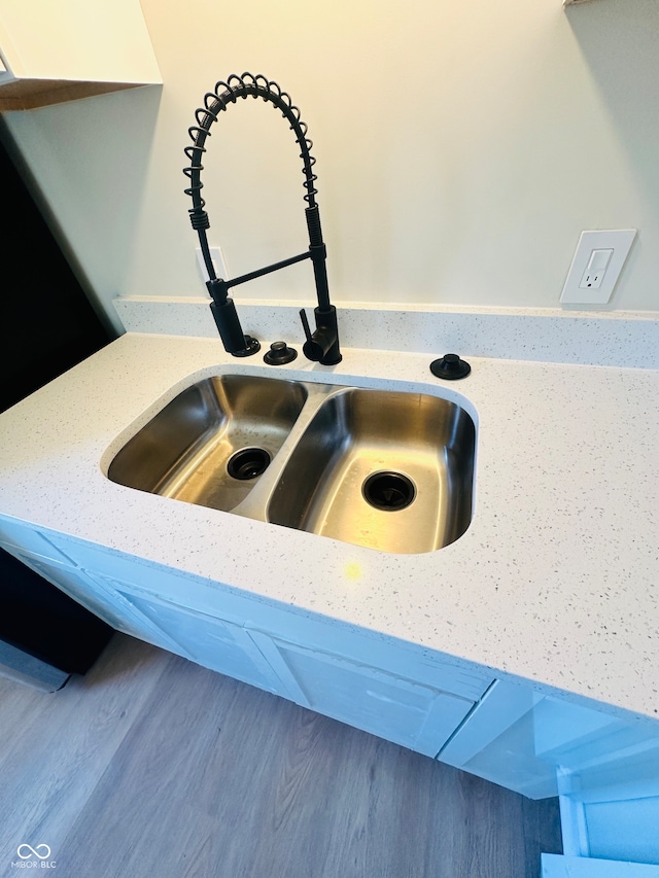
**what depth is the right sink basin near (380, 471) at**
Estimated at 87 cm.

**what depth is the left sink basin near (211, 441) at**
Estimated at 99 cm.

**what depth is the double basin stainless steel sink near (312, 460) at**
Estimated at 83 cm.

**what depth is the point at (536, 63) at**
Estimated at 60 cm.

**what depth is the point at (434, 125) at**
Estimated at 67 cm.

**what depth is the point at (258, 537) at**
Estimated at 60 cm.

